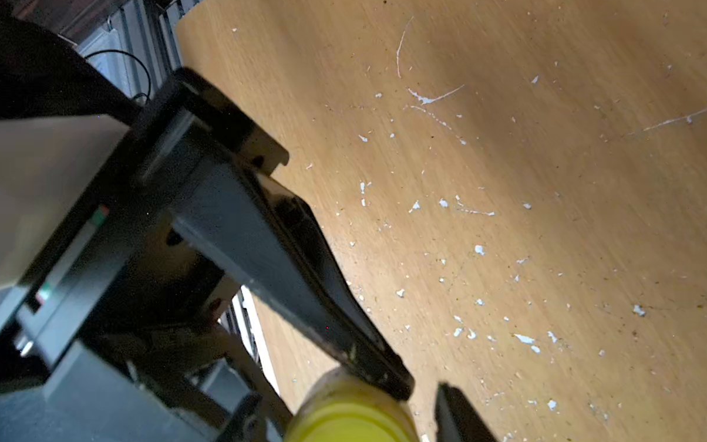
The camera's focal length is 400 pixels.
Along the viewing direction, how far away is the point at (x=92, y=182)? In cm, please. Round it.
11 centimetres
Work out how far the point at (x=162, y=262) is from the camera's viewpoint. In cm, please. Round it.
11 centimetres
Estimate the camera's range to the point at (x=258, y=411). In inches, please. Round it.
4 inches
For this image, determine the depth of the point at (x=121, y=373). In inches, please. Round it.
4 inches
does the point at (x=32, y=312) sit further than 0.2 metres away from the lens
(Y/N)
N
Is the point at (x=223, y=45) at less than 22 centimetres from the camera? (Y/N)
N
